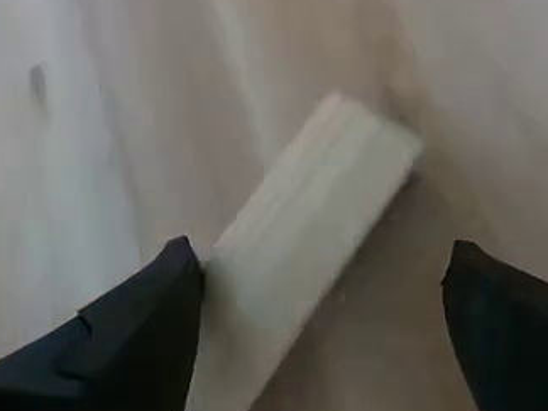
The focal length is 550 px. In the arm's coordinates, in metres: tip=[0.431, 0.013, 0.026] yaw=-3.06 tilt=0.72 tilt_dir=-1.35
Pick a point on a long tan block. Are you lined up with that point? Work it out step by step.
Long tan block: pixel (298, 234)
Spot straight below the gripper: (319, 272)
Error right in the picture ≈ -0.003 m
Error up in the picture ≈ 0.007 m
Picture right, in the arm's axes = (cos(yaw), sin(yaw)) = (cos(-3.06), sin(-3.06)) = (-0.997, -0.082)
Picture up, in the arm's axes = (-sin(yaw), cos(yaw)) = (0.082, -0.997)
Move = error right * picture right + error up * picture up = -0.003 * (-0.997, -0.082) + 0.007 * (0.082, -0.997) = (0.004, -0.007) m
Target = tip + move = (0.431, 0.013) + (0.004, -0.007) = (0.435, 0.006) m
Distance to move = sqrt(0.004^2 + (-0.007)^2) = 0.008 m
Lined up (within 0.02 m)? 0.008 < 0.02, so yes
